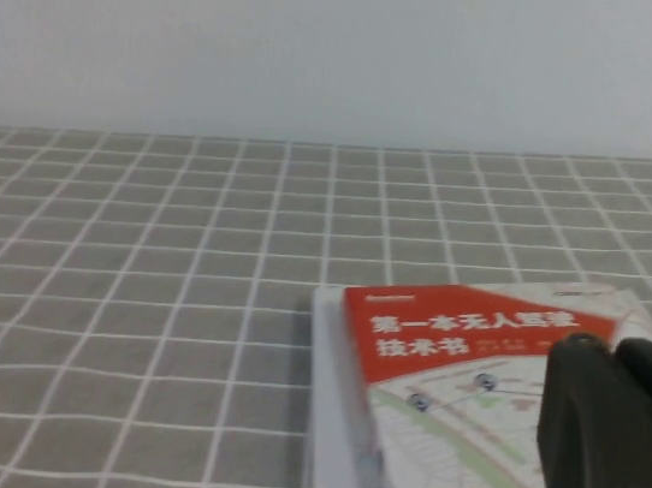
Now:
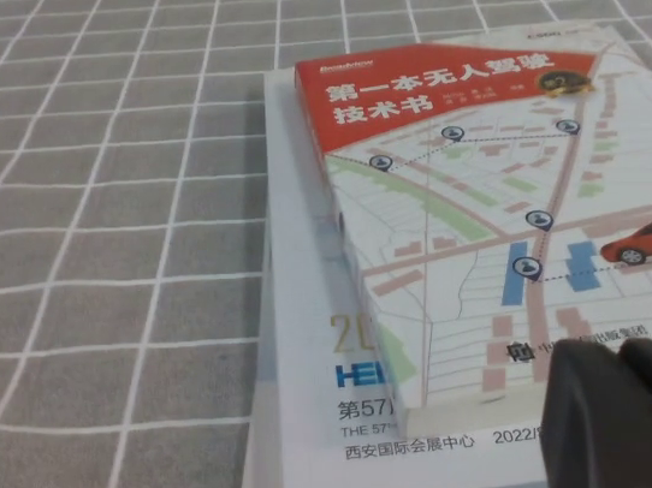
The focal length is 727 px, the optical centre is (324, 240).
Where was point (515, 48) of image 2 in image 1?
[543, 303]
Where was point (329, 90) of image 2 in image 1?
[373, 320]
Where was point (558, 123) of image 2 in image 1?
hidden
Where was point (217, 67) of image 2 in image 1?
[270, 273]
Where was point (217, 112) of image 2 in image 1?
[267, 318]
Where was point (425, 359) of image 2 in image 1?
out of view
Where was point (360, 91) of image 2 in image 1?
[401, 325]
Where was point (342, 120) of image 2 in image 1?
[384, 353]
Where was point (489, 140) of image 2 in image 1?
[518, 393]
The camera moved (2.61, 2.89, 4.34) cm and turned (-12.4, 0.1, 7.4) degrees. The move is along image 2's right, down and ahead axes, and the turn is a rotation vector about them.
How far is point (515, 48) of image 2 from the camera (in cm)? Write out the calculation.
Same point in image 1: (543, 303)
Lens distortion: small
Corrected for the turn = (543, 303) rotated by (12.4, -0.1, -7.4) degrees = (540, 116)
Parallax in y = 116 - 48 = 68 px
Pixels from centre = 116 - 240 = -124 px
Depth = (focal length · move down - pixels from centre · move ahead) / parallax = (727 · 2.89 - (-124) · 4.34) / 68 = (2101.03 - (-538.16)) / 68 = 2639.19 / 68 = 38.8 cm
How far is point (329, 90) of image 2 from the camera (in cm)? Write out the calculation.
Same point in image 1: (373, 320)
Lens distortion: small
Corrected for the turn = (373, 320) rotated by (12.4, -0.1, -7.4) degrees = (371, 156)
Parallax in y = 156 - 90 = 66 px
Pixels from centre = 156 - 240 = -84 px
Depth = (focal length · move down - pixels from centre · move ahead) / parallax = (727 · 2.89 - (-84) · 4.34) / 66 = (2101.03 - (-364.56)) / 66 = 2465.59 / 66 = 37.4 cm
